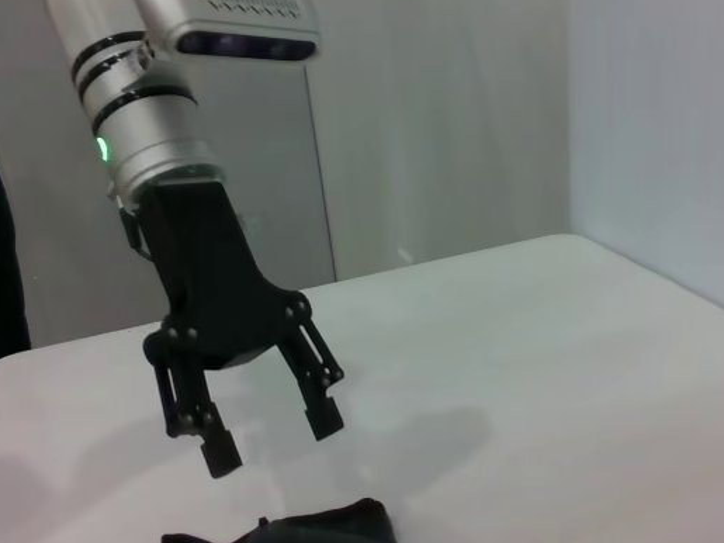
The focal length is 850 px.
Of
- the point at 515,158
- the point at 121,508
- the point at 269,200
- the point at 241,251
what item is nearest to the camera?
the point at 241,251

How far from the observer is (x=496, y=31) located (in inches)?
48.46

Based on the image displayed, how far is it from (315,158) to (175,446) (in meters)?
1.666

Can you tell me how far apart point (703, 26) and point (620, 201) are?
19.7 cm

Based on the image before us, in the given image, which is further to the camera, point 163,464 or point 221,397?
point 221,397

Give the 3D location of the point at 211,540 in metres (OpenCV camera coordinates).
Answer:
(-0.086, 0.154, 0.494)

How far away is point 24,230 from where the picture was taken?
2.056 m

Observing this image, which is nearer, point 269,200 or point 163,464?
point 163,464

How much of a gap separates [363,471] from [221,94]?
1686 mm

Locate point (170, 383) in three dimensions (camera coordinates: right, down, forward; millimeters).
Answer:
(-93, 54, 419)

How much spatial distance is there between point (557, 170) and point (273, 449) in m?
0.715

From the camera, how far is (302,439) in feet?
1.907

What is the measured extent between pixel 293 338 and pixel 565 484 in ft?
0.643

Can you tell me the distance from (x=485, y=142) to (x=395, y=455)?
0.858m

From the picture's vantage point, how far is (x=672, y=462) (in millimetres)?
519

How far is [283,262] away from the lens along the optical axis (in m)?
2.274

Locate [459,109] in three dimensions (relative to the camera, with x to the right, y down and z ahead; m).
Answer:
(0.159, -0.267, 1.395)

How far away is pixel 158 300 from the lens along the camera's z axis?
219.0 cm

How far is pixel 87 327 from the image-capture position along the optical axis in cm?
217.5

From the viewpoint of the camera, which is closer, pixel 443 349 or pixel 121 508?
pixel 121 508

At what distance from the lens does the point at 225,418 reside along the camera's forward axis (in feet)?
2.023

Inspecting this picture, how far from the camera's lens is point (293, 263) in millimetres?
2282

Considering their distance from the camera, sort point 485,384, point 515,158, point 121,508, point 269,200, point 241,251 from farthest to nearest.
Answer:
point 269,200, point 515,158, point 485,384, point 121,508, point 241,251
